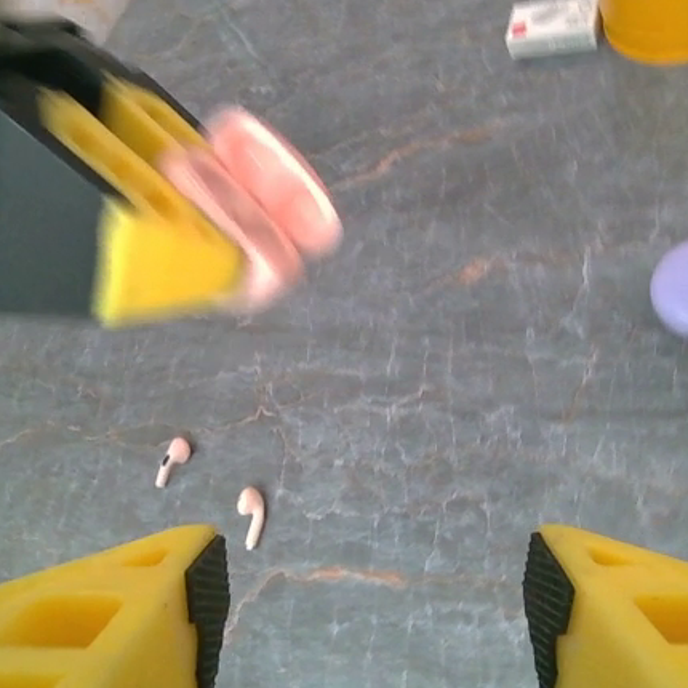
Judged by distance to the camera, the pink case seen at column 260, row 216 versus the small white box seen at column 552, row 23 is closer.
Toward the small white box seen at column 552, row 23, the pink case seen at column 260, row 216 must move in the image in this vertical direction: up.
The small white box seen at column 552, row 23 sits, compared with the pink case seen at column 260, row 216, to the right in the photo.
